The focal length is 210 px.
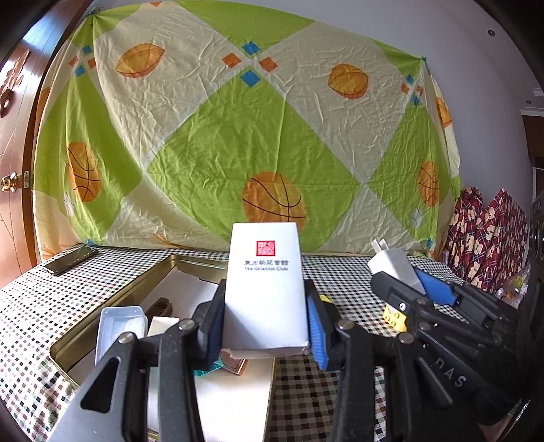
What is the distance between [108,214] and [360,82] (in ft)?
2.496

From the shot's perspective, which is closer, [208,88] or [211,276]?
[211,276]

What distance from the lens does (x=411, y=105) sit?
0.462 m

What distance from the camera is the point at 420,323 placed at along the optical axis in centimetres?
7.3

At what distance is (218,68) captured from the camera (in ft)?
1.196

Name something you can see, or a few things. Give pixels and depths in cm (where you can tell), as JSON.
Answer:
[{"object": "pale open container", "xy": [117, 327], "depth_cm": 15.3}, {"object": "white box", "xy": [265, 289], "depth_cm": 10.3}, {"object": "dark phone", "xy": [71, 260]}, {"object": "gold tray", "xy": [136, 289], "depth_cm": 23.9}, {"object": "yellow toy block", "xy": [396, 318], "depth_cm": 25.2}, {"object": "checkered worktop", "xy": [34, 306]}]

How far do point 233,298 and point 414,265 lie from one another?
610mm

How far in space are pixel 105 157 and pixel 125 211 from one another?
0.494 ft

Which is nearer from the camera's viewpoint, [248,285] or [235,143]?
[248,285]

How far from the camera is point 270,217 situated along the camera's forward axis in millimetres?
475

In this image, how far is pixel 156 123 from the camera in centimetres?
37.2

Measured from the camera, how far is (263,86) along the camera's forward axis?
396 millimetres

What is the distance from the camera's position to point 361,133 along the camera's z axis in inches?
18.22

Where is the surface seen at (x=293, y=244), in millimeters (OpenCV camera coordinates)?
(16, 7, 120)

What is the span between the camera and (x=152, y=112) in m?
0.362

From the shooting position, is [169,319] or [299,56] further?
[299,56]

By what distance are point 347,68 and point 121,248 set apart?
78.8 cm

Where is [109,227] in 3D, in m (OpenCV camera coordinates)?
(-0.391, -0.013, 0.414)
